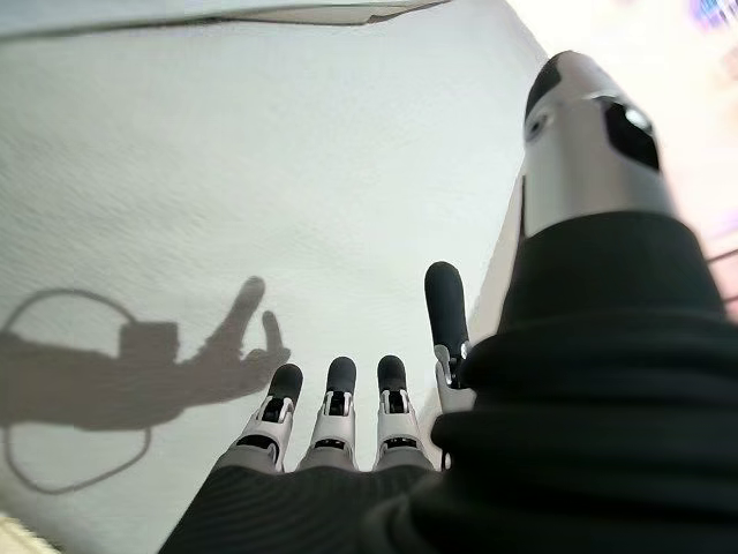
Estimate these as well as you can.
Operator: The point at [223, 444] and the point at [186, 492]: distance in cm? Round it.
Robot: 4
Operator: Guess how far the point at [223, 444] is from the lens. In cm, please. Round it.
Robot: 27
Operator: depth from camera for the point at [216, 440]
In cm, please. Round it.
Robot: 26
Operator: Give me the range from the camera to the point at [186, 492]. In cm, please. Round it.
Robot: 26
